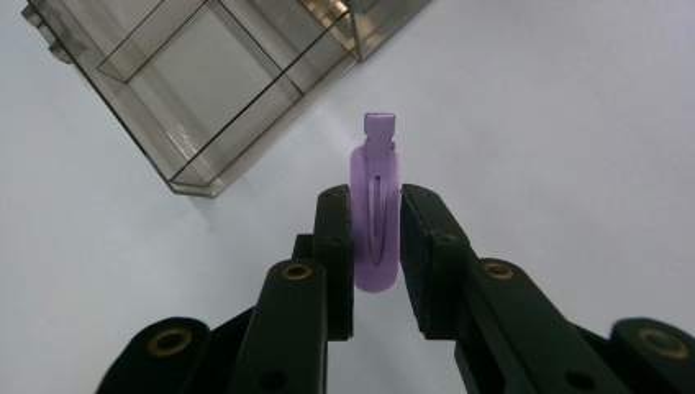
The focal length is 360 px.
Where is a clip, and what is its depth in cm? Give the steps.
Position in the image: (374, 184)
Edges: (375, 114), (375, 291)
Size in the image = 291 - 114 = 177 px
Physical size: about 5.1 cm
Distance from the camera = focal length * physical size / size in the image = 360 * 5.1 / 177 = 10.4 cm
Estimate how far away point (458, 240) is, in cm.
7.7
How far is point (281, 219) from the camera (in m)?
0.166
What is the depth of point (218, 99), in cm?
17.4
